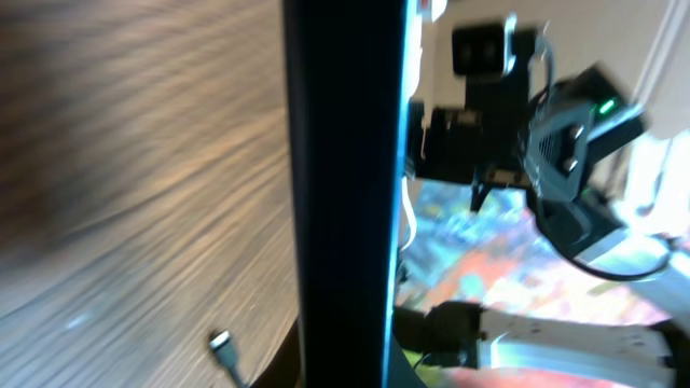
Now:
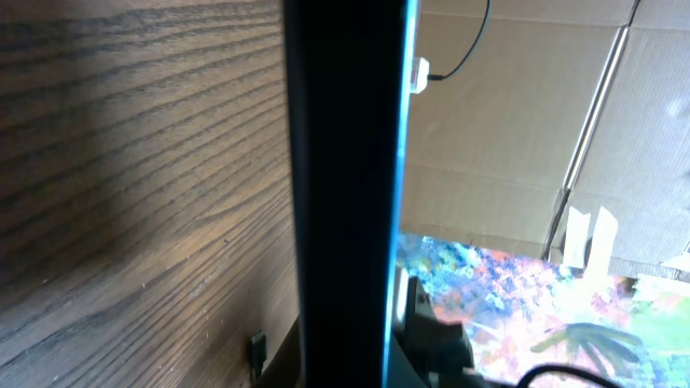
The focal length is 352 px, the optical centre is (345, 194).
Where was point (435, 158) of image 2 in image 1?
hidden
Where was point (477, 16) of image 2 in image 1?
out of view
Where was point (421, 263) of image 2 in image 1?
[461, 209]
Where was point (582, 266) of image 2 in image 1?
[651, 202]
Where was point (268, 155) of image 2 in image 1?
[194, 128]
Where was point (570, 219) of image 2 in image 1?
[637, 151]
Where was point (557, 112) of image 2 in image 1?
[624, 21]
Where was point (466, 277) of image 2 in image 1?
[512, 221]
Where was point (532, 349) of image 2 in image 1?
[588, 293]
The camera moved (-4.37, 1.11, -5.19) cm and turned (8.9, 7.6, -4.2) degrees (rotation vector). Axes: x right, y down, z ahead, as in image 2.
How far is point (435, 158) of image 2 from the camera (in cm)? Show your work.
Match in image 1: hidden, so can't triangulate
Estimated depth ≈ 97.4 cm
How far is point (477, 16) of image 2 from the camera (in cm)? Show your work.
Match in image 1: out of view, so can't triangulate
Estimated depth ≈ 81.9 cm
